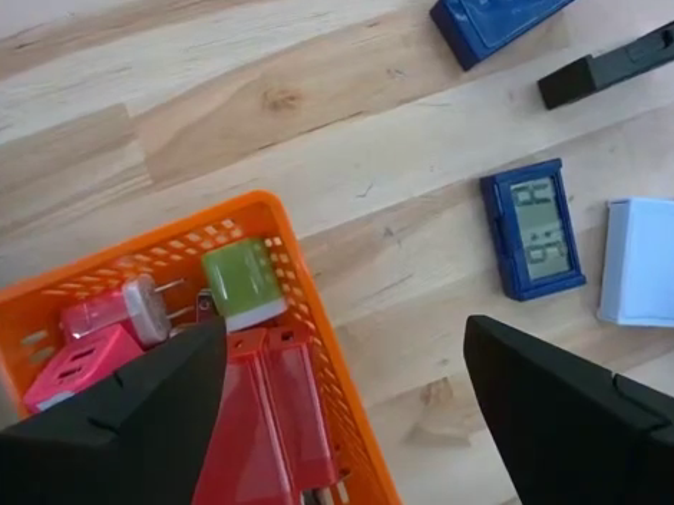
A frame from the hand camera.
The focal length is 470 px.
the orange tray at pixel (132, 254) side relative to gripper (left/right):
left
the white block offset left or right of the jaws:
14.9 centimetres right
the orange tray forward offset from the fingertips along the tool axis:
5.5 centimetres
the white block forward offset from the fingertips along the tool axis:
10.7 centimetres
